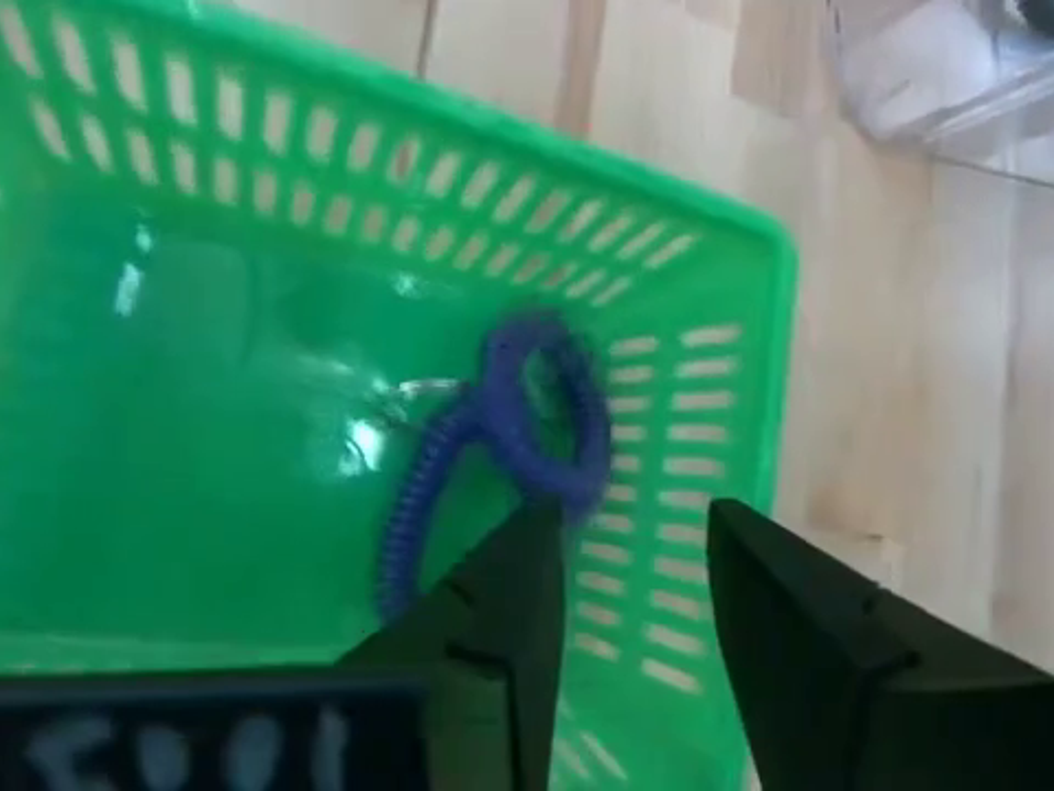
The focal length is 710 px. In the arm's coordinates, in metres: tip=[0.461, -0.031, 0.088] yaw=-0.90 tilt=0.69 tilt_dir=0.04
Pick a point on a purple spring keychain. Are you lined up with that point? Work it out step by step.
Purple spring keychain: at (510, 440)
Where the gripper would land if lowered vertically: (501, 531)
Gap right in the image ≈ -0.004 m
Gap up in the image ≈ 0.020 m
Image right, in the arm's axes = (cos(yaw), sin(yaw)) = (cos(-0.90), sin(-0.90)) = (0.622, -0.783)
Image up, in the arm's axes = (-sin(yaw), cos(yaw)) = (0.783, 0.622)
Move = gap right × image right + gap up × image up = -0.004 × (0.622, -0.783) + 0.020 × (0.783, 0.622) = (0.013, 0.016) m
New position = tip + move = (0.461, -0.031) + (0.013, 0.016) = (0.474, -0.015) m
Distance to move = √(0.013² + 0.016²) = 0.021 m
Lined up (within 0.02 m)? 0.021 ≥ 0.02, so no
